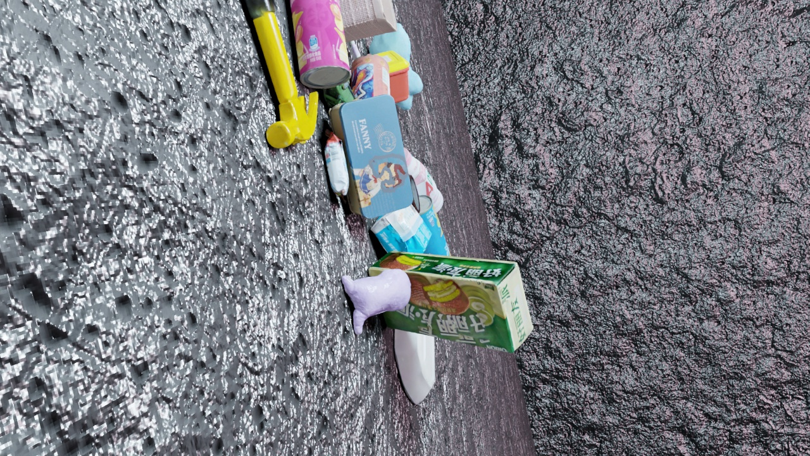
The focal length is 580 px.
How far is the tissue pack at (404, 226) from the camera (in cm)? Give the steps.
Edges: (370, 230), (429, 230)
True span: about 10.2 cm
Apparent span = 429 - 370 = 59 px
Depth = focal length * true span / apparent span = 580 * 10.2 / 59 = 100.3 cm
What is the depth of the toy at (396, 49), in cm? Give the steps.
Edges: (373, 36), (411, 107)
True span: about 16.4 cm
Apparent span = sqrt((411 - 373)^2 + (107 - 36)^2) = 81 px
Depth = focal length * true span / apparent span = 580 * 16.4 / 81 = 117.4 cm
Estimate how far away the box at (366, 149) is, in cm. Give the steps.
Edges: (357, 99), (380, 216)
True span: about 17.4 cm
Apparent span = sqrt((380 - 357)^2 + (216 - 99)^2) = 119 px
Depth = focal length * true span / apparent span = 580 * 17.4 / 119 = 84.8 cm
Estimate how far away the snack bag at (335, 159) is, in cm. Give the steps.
Edges: (329, 130), (340, 197)
True span: about 9.4 cm
Apparent span = sqrt((340 - 329)^2 + (197 - 130)^2) = 68 px
Depth = focal length * true span / apparent span = 580 * 9.4 / 68 = 80.2 cm
